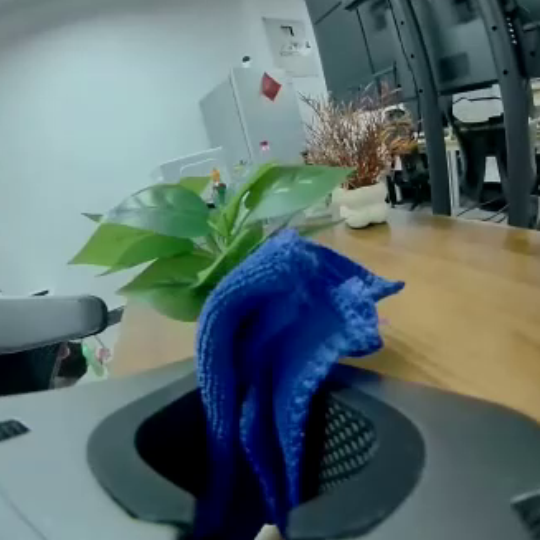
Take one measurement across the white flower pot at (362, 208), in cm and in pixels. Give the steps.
True size ~ 9.4 cm
Opposite edges: (340, 209), (386, 202)
Size in pixels = sqrt((386 - 340)**2 + (209 - 202)**2) = 47 px
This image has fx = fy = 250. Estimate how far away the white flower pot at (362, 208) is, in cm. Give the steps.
Depth = focal length * true size / size in pixels = 250 * 9.4 / 47 = 50.0 cm
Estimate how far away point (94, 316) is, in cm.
13.6
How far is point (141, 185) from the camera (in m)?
1.773
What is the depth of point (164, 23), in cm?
159.1
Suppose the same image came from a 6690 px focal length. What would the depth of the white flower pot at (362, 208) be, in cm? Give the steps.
Depth = focal length * true size / size in pixels = 6690 * 9.4 / 47 = 1338.0 cm
